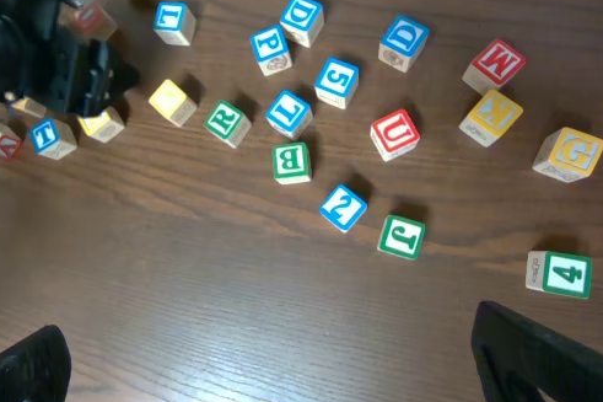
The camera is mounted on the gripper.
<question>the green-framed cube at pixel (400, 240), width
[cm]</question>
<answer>Around 3.1 cm</answer>
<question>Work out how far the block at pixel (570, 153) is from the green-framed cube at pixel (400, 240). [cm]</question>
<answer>Around 14.1 cm</answer>
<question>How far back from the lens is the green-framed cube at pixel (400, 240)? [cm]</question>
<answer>Around 31.9 cm</answer>
